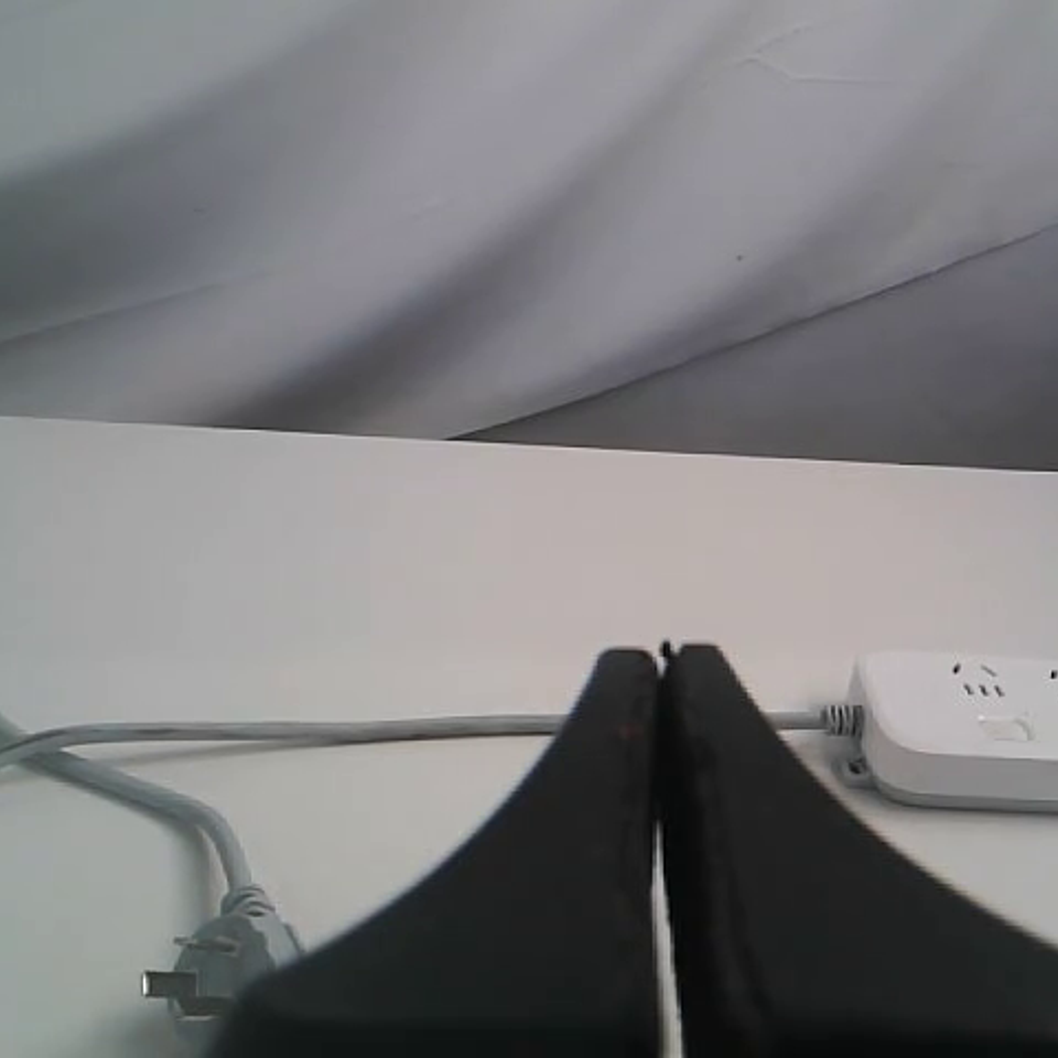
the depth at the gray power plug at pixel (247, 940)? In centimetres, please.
28.9 centimeters
